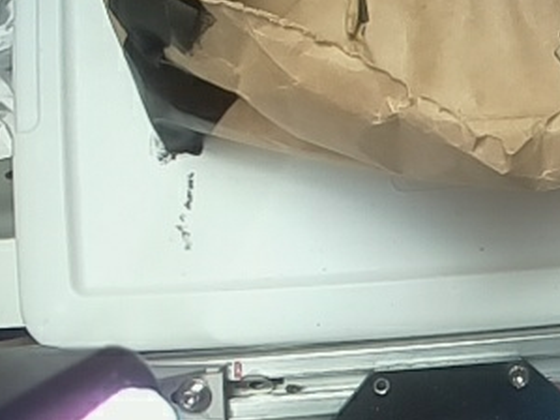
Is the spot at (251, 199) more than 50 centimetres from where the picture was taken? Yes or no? no
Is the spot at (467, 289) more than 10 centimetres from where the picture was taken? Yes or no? yes
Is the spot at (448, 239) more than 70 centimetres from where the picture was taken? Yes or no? no
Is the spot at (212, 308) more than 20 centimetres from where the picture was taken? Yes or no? yes
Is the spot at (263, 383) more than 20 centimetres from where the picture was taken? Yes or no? yes
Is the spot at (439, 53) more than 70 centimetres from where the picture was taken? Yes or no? no
